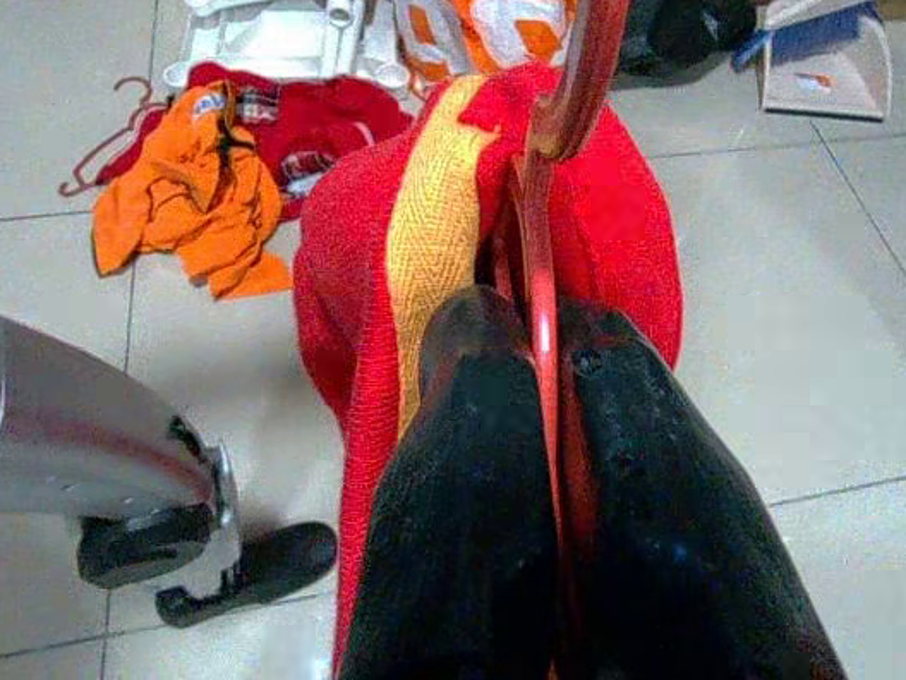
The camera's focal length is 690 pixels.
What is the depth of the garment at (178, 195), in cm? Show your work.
Real span ≈ 24.9 cm
Edges: (94, 205), (273, 185)
Apparent span = √((273 - 94)² + (205 - 185)²) = 180 px
Depth = focal length · real span / apparent span = 690 · 24.9 / 180 = 95.5 cm
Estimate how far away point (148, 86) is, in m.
1.122
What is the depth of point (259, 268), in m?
0.954
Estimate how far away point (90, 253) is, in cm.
94.9
